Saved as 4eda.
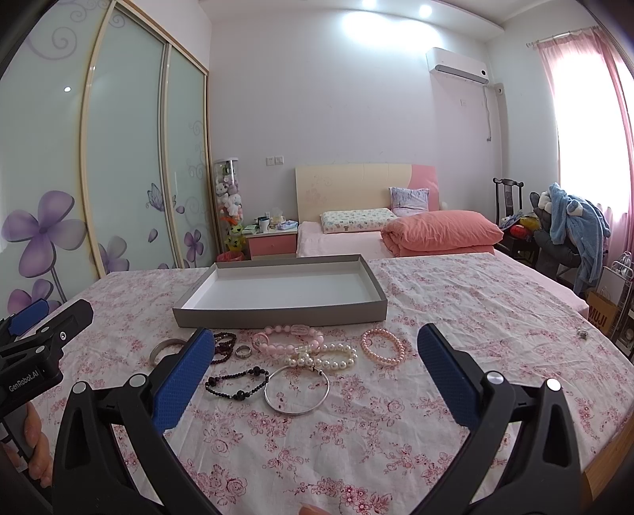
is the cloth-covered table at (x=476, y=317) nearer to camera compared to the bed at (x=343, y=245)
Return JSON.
{"answer": true}
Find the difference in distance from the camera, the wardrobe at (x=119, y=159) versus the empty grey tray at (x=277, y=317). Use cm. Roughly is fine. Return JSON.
{"answer_cm": 62}
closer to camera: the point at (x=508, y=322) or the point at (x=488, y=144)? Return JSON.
{"answer": "point at (x=508, y=322)"}
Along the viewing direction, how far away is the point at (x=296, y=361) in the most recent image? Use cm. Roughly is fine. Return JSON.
{"answer_cm": 27}
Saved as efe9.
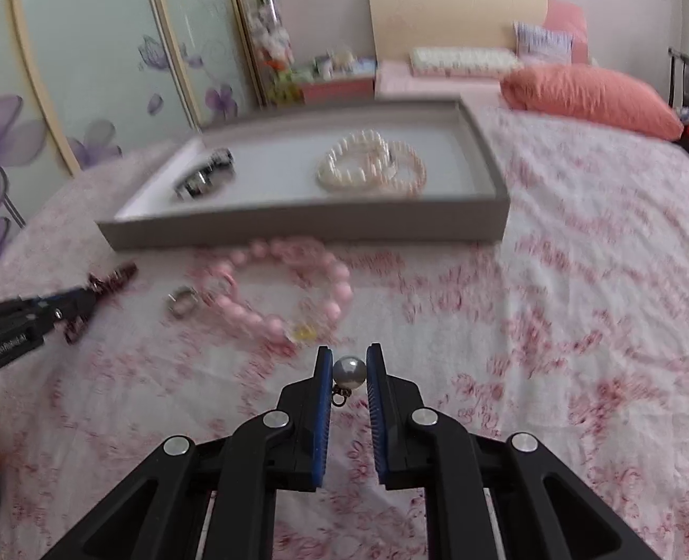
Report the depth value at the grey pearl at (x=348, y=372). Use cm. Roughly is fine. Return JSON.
{"answer_cm": 12}
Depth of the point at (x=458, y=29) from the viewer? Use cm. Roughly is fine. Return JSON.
{"answer_cm": 149}
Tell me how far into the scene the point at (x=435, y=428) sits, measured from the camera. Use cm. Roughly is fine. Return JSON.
{"answer_cm": 7}
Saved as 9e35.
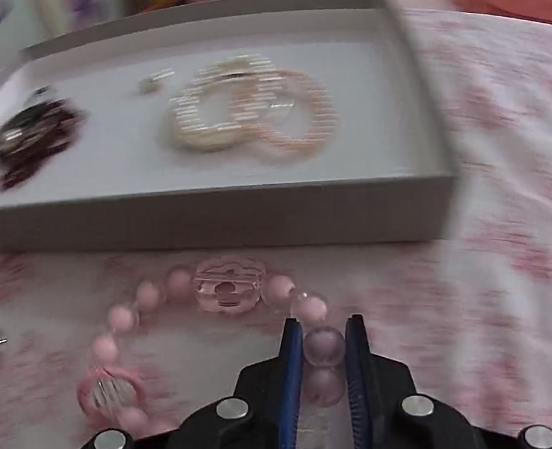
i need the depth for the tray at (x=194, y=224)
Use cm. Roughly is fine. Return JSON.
{"answer_cm": 14}
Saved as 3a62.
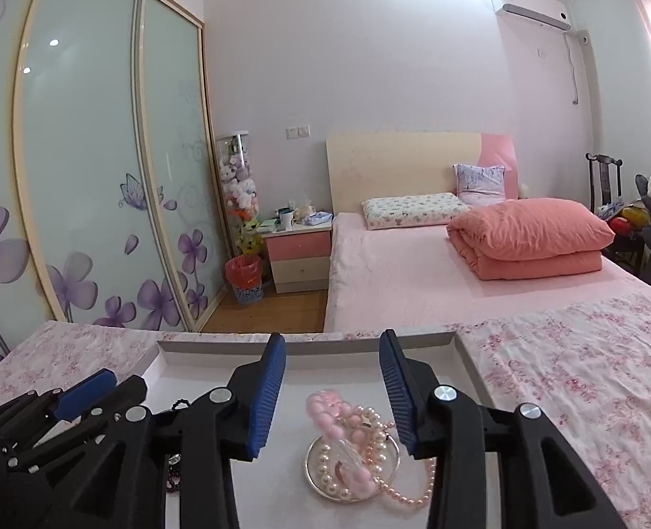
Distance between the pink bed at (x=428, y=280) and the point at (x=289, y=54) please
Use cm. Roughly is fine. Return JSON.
{"answer_cm": 188}
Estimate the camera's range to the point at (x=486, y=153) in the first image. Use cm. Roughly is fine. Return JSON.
{"answer_cm": 226}
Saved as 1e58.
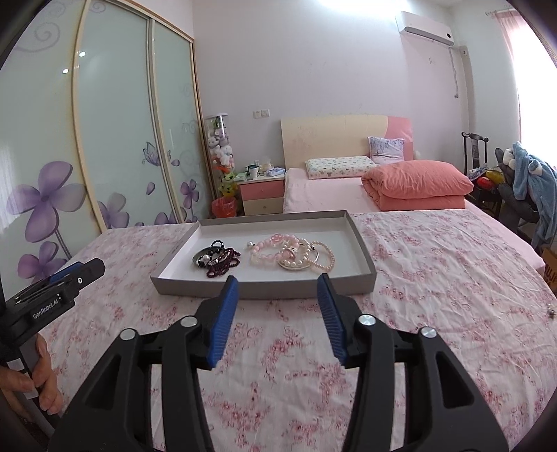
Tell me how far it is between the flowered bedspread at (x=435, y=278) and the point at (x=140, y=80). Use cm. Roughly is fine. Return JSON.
{"answer_cm": 189}
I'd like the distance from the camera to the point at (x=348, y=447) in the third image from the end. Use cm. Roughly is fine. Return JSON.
{"answer_cm": 10}
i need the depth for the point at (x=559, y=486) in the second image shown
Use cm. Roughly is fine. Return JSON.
{"answer_cm": 5}
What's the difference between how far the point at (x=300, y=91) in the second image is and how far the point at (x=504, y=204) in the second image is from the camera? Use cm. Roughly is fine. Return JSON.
{"answer_cm": 161}
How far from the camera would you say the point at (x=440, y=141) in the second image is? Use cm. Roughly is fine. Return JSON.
{"answer_cm": 28}
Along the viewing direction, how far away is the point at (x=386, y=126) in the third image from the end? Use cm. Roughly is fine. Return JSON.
{"answer_cm": 19}
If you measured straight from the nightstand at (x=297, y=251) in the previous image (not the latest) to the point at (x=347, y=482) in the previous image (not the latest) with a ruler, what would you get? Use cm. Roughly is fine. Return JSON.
{"answer_cm": 181}
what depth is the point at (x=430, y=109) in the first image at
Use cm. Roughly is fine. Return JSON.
{"answer_cm": 210}
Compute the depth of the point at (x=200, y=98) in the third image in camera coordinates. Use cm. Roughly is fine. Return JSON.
{"answer_cm": 23}
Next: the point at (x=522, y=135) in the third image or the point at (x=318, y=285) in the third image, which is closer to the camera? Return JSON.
{"answer": "point at (x=318, y=285) in the third image"}
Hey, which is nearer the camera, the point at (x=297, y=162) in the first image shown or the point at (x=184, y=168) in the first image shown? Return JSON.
{"answer": "point at (x=184, y=168) in the first image shown"}
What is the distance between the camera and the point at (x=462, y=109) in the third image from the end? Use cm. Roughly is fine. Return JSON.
{"answer_cm": 20}
